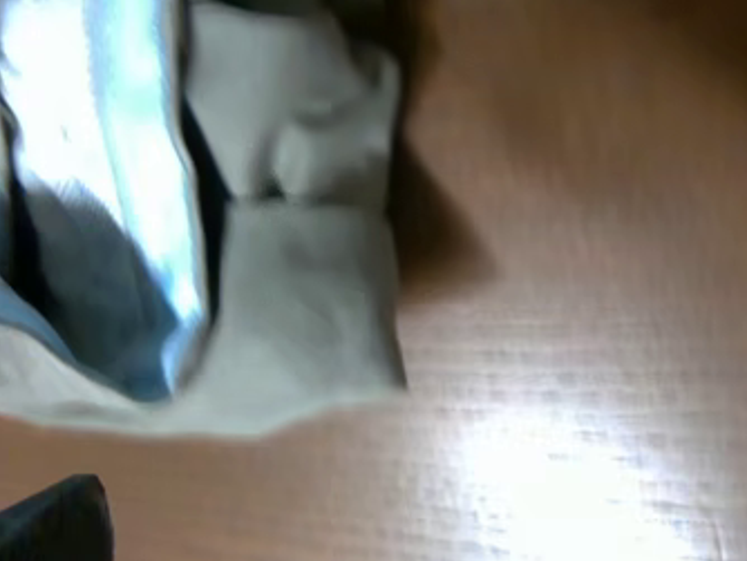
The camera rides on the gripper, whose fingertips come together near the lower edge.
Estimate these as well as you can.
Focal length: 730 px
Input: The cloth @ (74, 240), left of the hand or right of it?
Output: Left.
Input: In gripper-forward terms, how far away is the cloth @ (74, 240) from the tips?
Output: 8.2cm.
